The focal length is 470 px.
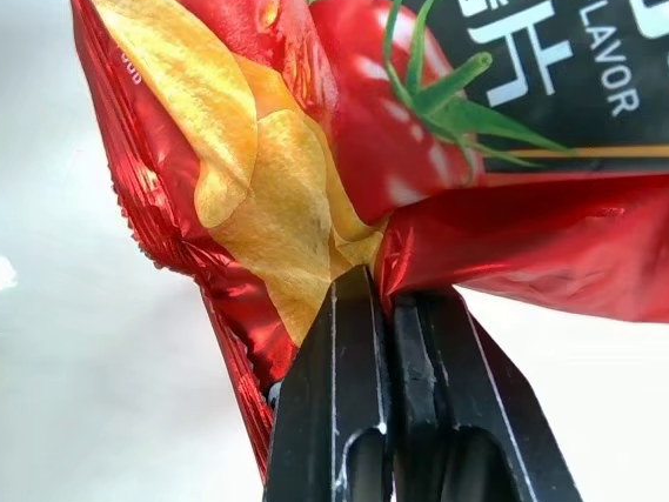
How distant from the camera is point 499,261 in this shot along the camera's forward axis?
2.62 inches

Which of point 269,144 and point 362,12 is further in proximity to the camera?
point 269,144

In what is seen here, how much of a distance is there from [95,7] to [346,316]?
0.09m

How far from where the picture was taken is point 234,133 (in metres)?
0.10

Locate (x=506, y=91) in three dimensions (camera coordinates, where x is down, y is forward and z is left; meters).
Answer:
(-0.021, 0.061, -0.023)

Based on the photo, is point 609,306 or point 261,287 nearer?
point 609,306

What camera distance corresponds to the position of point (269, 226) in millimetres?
102

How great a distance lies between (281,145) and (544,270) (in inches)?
2.23

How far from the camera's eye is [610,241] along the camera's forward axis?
0.06m

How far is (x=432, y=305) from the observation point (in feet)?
0.24

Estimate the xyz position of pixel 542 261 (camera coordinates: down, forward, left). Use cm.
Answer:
(0.1, 6.5, -2.9)

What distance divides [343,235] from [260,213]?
20mm

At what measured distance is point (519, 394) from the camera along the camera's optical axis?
2.41 inches

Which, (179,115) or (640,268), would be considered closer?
(640,268)

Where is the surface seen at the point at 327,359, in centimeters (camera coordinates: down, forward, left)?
(1.5, 6.5, 0.1)

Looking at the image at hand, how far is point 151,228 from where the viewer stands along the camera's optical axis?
108mm

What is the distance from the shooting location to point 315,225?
0.10 m

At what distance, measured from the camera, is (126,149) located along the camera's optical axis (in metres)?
0.11

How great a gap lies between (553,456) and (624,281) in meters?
0.03

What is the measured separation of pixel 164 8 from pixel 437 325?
0.292ft
